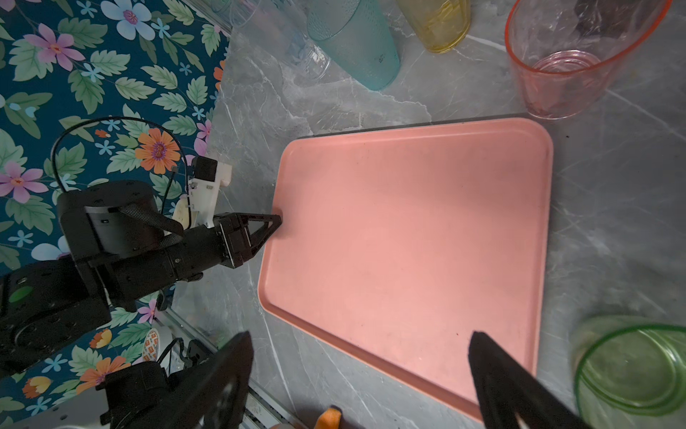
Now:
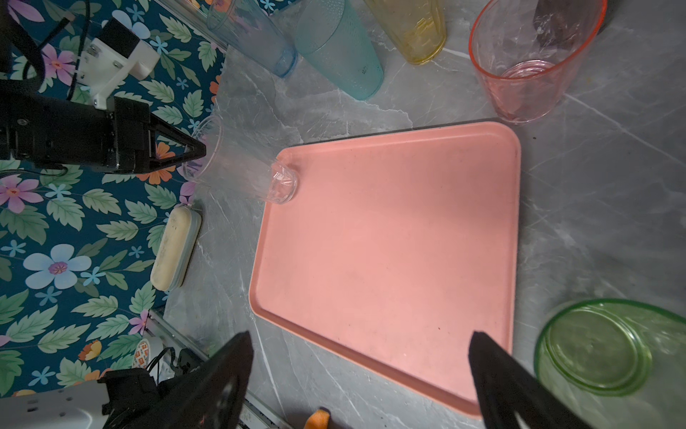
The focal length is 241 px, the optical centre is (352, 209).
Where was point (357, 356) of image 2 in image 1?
[369, 357]
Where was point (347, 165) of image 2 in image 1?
[360, 160]
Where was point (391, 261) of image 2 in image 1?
[407, 263]
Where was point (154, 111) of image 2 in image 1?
[158, 98]
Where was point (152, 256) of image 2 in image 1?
hidden
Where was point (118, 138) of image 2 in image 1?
moved
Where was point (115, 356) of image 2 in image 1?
[125, 344]
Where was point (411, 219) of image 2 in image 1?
[428, 219]
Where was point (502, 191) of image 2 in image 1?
[529, 193]
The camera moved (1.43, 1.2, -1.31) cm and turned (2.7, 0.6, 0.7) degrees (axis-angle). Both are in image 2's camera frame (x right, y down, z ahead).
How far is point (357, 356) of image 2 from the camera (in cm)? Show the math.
Match in image 1: (369, 357)
Lens distortion: small, but non-square pixels can throw off triangulation
Estimated depth ~ 29.7 cm
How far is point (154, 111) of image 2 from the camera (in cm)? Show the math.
Match in image 1: (158, 98)
Lens distortion: small, but non-square pixels can throw off triangulation
Estimated depth ~ 61.0 cm
